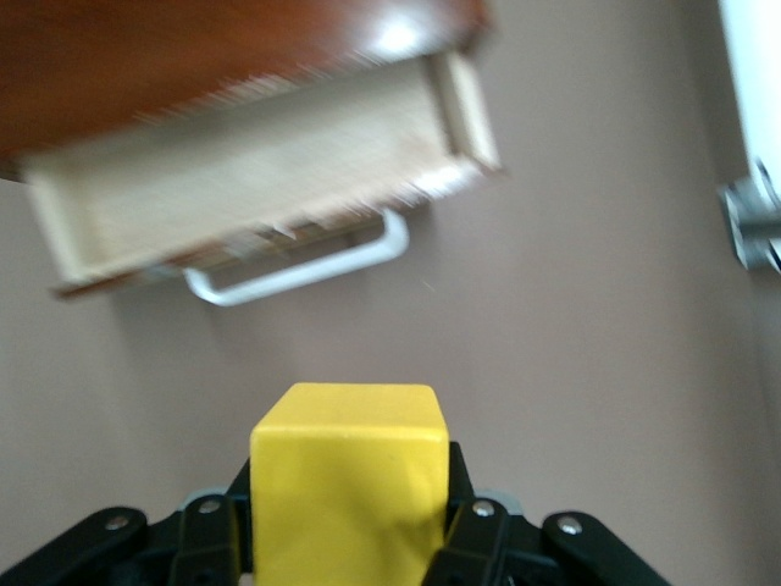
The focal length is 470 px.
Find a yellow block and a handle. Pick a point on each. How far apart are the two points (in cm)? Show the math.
Yellow block: pixel (348, 458), depth ~ 11.7 cm
Handle: pixel (270, 283), depth ~ 45.3 cm
Difference across the image ~ 11.9 cm
Depth difference = 45.3 - 11.7 = 33.6 cm
Distance = sqrt(difference across the image**2 + depth difference**2) = sqrt(11.9**2 + 33.6**2) = 35.6 cm
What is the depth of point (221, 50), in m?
0.298
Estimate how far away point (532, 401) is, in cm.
56.0
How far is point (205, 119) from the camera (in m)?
0.382
